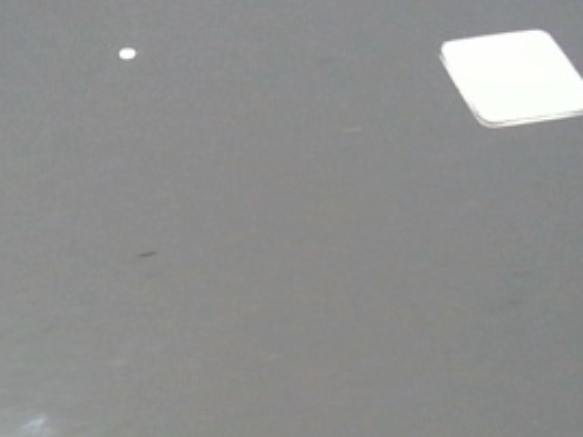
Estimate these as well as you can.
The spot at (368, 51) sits 403 mm from the camera.
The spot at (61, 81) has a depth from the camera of 369 mm.
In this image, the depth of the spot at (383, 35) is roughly 411 mm.
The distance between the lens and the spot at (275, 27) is 409 mm.
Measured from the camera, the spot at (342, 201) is 338 mm away.
